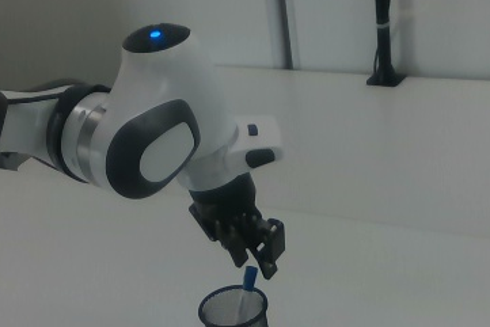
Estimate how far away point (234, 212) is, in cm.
95.2
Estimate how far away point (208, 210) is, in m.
0.952
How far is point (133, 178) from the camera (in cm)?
80.4
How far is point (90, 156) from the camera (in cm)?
80.5
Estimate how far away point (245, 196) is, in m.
0.949
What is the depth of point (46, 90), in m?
0.861
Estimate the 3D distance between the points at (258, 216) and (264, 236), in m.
0.027
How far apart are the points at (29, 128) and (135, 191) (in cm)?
13.1
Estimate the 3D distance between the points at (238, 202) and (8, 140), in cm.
26.3
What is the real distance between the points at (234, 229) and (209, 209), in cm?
5.1
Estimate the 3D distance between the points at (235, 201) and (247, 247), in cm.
8.0
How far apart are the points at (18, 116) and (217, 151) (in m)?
0.207
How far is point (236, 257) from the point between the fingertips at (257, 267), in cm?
3.0
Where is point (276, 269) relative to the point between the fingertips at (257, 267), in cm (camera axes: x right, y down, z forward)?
2.4, 0.1, -2.7
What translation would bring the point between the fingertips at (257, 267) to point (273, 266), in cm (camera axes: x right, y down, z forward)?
2.1, -0.2, -3.5
